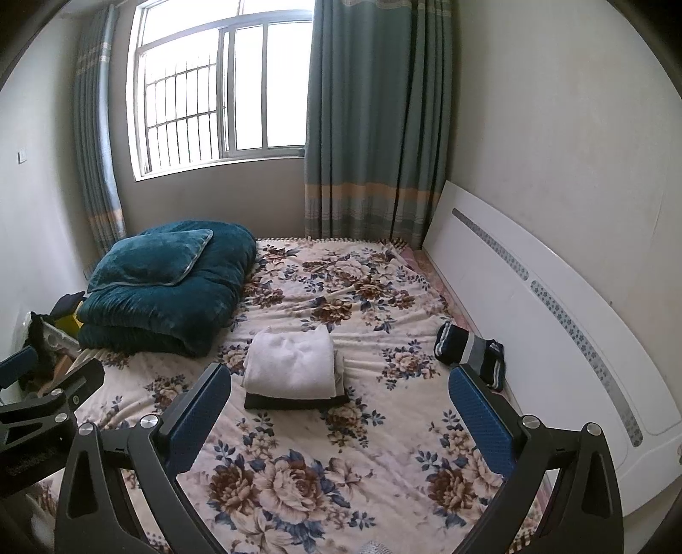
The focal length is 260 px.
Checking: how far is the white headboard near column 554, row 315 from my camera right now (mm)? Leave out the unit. 603
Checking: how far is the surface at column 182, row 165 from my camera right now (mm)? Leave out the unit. 1487
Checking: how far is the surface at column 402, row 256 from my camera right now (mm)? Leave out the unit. 1391
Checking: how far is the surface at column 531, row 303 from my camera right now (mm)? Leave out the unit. 711
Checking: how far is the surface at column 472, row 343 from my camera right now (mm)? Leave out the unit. 842
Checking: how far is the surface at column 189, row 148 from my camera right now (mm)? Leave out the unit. 1455
